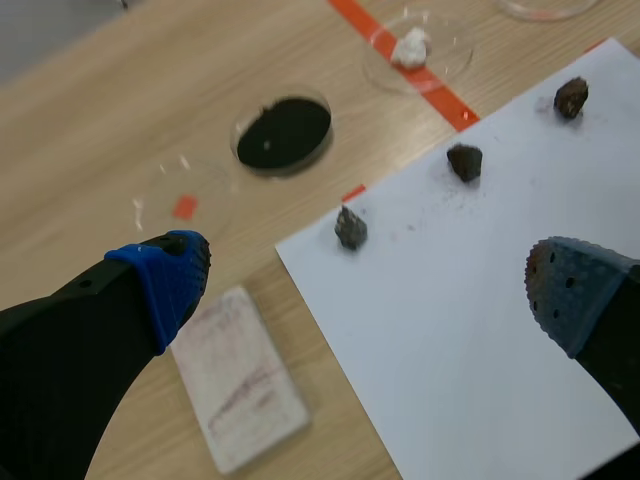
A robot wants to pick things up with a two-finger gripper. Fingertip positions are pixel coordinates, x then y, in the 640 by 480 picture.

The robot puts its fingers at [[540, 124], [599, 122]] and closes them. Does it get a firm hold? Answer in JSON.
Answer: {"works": false, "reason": "slips"}

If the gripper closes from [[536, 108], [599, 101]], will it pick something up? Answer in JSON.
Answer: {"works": true}

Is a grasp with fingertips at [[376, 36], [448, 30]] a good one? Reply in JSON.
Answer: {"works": false, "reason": "slips"}

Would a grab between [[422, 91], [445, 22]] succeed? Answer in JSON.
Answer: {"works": false, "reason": "slips"}

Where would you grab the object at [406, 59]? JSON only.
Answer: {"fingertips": [[381, 53], [440, 52]]}

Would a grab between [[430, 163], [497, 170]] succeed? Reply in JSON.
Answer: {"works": true}

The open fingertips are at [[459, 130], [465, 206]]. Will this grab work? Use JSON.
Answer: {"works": true}

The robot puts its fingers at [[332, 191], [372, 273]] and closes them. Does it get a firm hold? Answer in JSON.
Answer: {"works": true}

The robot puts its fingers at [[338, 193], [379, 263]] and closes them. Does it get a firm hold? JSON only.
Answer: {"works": true}

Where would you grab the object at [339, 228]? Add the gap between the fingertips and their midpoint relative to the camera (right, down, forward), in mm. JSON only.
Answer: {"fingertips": [[324, 241], [380, 219]], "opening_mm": 42, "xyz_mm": [20, -12, 276]}

